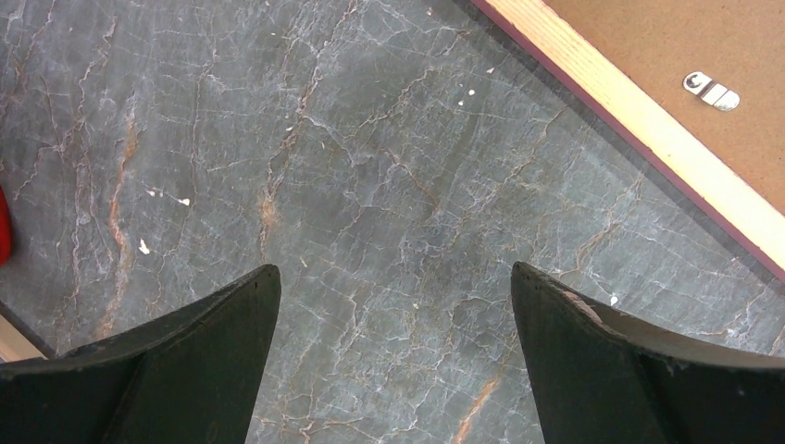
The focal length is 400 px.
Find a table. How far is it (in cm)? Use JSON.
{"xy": [278, 139], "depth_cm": 22.9}
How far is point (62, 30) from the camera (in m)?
0.241
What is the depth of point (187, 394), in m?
0.084
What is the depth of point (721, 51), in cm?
17.1
